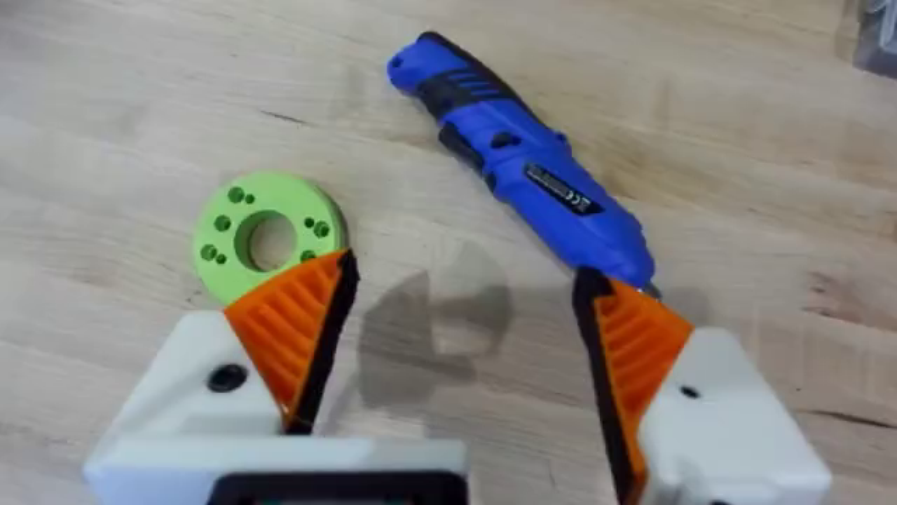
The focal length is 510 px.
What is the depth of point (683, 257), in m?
0.326
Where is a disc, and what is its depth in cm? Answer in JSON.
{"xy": [266, 239], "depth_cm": 32.5}
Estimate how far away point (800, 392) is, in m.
0.313
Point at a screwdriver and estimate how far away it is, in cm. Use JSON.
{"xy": [519, 147], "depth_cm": 29.7}
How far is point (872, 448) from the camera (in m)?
0.308
